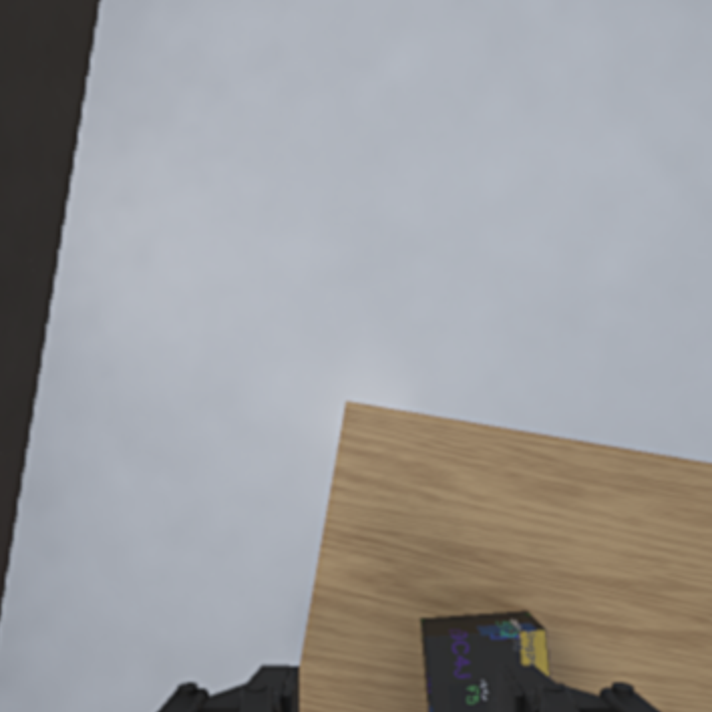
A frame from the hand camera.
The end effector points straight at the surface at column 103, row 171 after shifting 19.9 cm left and 26.8 cm up.
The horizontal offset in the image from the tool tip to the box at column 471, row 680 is 6.2 cm right.
